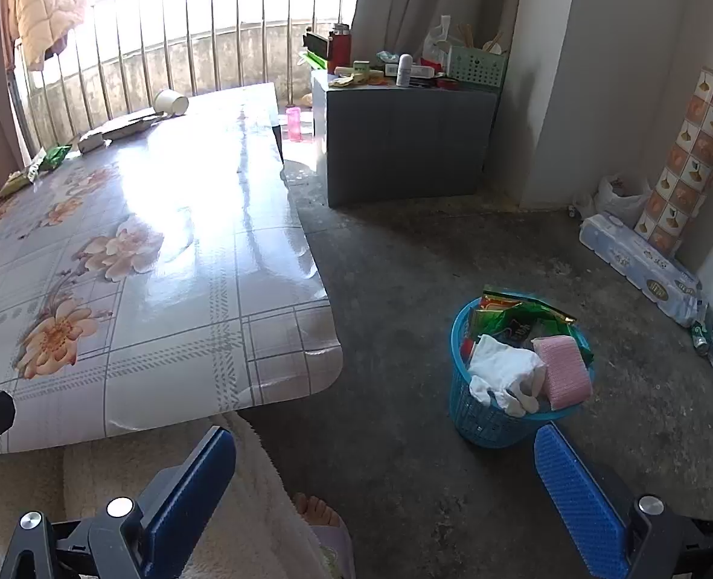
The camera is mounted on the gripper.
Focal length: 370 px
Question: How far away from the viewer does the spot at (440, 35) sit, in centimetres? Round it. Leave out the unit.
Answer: 101

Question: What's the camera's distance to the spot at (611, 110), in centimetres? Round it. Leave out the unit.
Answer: 99

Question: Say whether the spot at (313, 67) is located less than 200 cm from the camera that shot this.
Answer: yes

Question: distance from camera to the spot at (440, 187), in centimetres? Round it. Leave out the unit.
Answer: 124

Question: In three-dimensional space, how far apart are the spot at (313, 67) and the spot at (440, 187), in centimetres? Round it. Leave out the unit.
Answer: 77

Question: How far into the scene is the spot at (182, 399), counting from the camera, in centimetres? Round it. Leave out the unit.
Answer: 19

